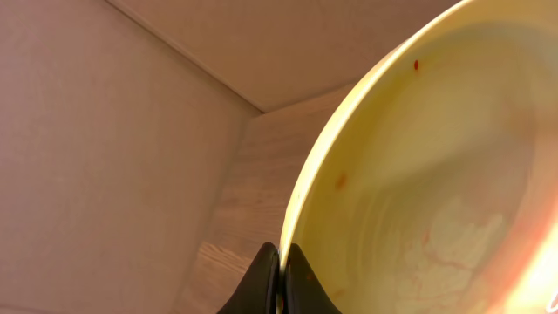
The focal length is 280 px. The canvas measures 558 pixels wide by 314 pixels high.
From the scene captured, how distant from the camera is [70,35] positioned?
601 millimetres

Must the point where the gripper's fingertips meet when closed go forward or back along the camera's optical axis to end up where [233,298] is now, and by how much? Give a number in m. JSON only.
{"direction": "back", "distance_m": 0.035}

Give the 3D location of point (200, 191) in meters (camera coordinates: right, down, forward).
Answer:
(-0.214, 0.089, 0.748)

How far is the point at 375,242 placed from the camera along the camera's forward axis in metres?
0.110

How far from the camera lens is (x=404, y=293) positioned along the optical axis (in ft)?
0.392

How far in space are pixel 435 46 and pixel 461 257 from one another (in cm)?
9.5

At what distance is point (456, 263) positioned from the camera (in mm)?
127

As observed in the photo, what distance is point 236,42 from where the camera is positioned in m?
0.589

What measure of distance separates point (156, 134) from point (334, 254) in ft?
2.234

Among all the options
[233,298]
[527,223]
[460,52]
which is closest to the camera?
[233,298]

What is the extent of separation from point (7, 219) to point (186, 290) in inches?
15.20

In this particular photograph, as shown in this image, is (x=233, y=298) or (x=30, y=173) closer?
(x=233, y=298)

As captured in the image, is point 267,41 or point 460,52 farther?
point 267,41

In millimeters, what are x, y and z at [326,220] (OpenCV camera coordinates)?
(15, 21, 96)

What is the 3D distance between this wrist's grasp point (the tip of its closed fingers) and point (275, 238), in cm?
44.5

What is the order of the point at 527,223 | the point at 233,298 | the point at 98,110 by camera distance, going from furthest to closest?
the point at 98,110
the point at 527,223
the point at 233,298

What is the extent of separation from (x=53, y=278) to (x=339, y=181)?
706 millimetres

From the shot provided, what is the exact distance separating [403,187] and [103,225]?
0.682 meters

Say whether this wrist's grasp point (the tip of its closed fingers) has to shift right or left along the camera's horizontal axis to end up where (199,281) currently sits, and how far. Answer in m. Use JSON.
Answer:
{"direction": "left", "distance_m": 0.191}

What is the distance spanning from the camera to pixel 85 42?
615mm

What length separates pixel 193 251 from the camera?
72.6 centimetres

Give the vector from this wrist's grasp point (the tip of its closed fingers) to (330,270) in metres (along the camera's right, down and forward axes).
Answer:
(0.018, 0.006, 0.005)

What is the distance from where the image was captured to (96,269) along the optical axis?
1.980 ft

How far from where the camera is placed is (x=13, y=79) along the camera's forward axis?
0.546m

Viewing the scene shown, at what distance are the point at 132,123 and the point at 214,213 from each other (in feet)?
0.999

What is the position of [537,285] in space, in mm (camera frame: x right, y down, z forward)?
(126, 63, 137)

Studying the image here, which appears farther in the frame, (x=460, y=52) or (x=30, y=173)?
(x=30, y=173)
